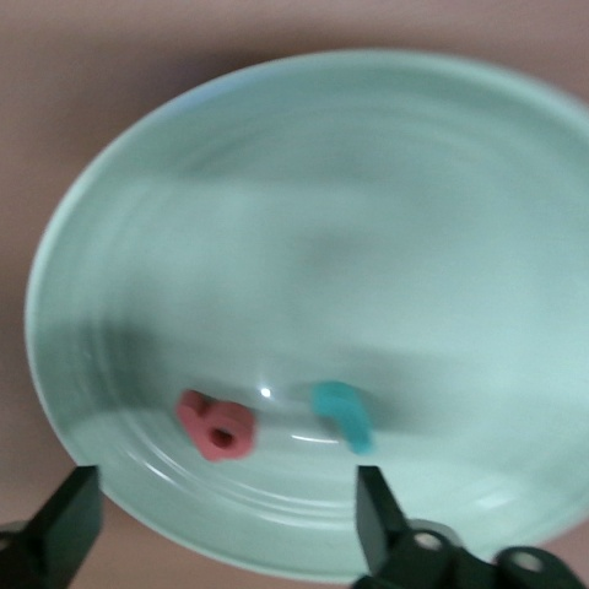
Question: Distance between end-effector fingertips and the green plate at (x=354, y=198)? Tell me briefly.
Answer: 10.3 cm away.

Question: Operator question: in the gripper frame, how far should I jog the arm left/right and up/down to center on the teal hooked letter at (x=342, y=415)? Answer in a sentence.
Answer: The sideways and vertical offset from the gripper's axis to the teal hooked letter at (x=342, y=415) is 4.0 cm to the right and 2.0 cm up.

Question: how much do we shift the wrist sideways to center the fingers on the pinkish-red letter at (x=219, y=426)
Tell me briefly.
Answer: Should be 0.5 cm to the left.

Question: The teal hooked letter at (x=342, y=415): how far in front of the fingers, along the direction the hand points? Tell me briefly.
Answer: About 0.9 cm, forward only.

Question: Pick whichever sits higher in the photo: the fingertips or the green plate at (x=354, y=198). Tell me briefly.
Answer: The green plate at (x=354, y=198) is higher in the photo.

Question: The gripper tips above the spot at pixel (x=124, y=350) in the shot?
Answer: No.

